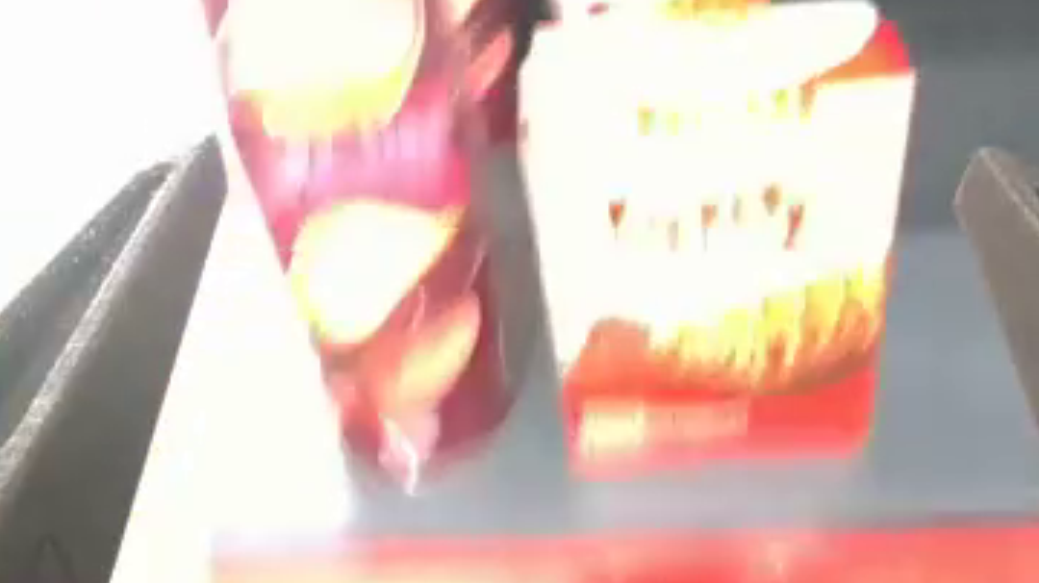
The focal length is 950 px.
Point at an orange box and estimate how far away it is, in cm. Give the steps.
Pixel: (711, 119)
Edges: (537, 248), (894, 218)
Size in the image = sqrt((894 - 537)^2 + (248 - 218)^2) = 358 px
Actual size ≈ 9.6 cm
Depth = focal length * actual size / size in the image = 950 * 9.6 / 358 = 25.5 cm
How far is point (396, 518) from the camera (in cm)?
31.0
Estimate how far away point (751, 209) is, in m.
0.252
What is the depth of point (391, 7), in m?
0.241
